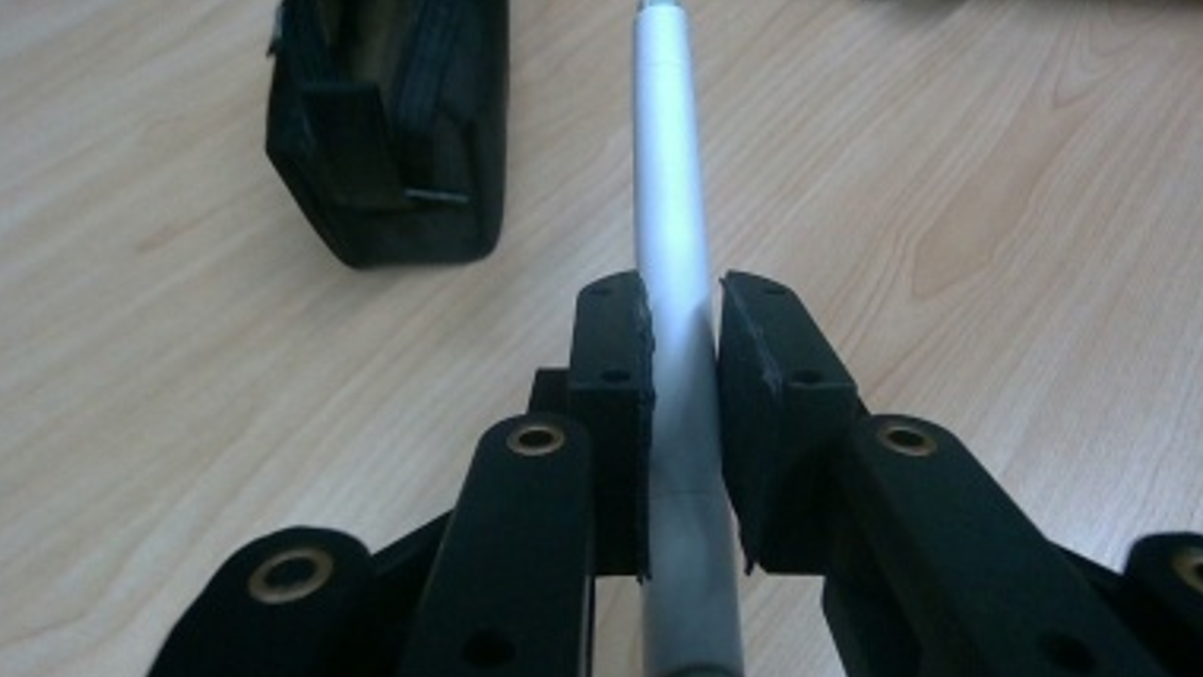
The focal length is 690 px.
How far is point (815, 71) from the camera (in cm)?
29.9
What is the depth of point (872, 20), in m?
0.322
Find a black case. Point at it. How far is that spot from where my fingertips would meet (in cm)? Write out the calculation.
Where the fingertips would meet: at (676, 356), depth ≈ 11.4 cm
Black case: at (349, 143), depth ≈ 17.5 cm
Forward = object depth − fingertip depth = 17.5 − 11.4 = 6.1 cm
Right of the fingertips ≈ -7.8 cm
Down from the fingertips ≈ -5.0 cm
Distance = √(forward² + right² + down²) = √(6.1² + (-7.8)² + (-5.0)²) = 11.1 cm
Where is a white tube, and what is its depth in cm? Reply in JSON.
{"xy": [694, 643], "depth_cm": 8.3}
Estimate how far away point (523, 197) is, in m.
0.258
